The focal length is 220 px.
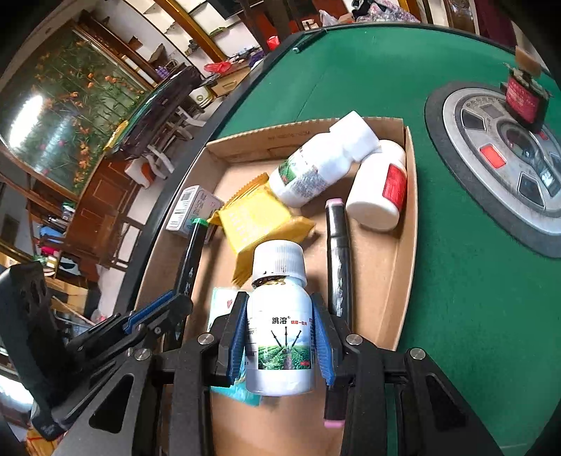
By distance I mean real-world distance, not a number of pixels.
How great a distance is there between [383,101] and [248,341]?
243 mm

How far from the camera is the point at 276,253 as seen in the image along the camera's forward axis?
0.356 feet

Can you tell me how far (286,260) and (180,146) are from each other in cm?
254.8

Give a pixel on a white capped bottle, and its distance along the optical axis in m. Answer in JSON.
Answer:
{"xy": [281, 337], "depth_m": 0.086}

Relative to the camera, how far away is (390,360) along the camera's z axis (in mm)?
66

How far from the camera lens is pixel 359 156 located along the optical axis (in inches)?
4.59

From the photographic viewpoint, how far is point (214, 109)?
6.926 ft

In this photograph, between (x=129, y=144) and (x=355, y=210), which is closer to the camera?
(x=355, y=210)

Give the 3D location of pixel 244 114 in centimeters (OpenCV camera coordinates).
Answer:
(-4.7, -18.6, 27.3)

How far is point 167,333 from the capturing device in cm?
14.2

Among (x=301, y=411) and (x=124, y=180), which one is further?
(x=124, y=180)

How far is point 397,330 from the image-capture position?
7.7cm

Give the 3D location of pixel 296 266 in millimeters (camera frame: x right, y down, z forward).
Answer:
(10, 12, 107)

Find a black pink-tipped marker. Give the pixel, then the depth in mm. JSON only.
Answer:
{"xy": [338, 277], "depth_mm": 116}

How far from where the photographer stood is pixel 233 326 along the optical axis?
85mm

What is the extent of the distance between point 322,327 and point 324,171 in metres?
0.090

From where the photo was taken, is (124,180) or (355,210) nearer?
(355,210)

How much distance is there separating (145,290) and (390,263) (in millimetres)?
208

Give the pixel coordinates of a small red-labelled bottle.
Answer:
[524,95]

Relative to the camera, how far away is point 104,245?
1162 mm

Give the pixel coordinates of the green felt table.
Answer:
(473,316)
